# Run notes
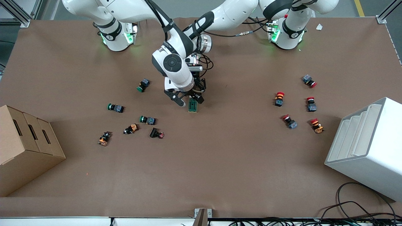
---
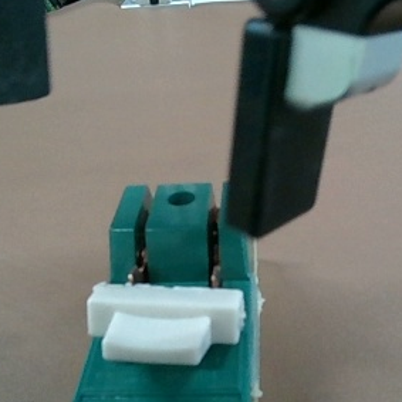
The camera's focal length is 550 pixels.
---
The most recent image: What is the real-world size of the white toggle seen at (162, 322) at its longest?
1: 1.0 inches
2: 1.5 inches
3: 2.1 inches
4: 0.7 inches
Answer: 2
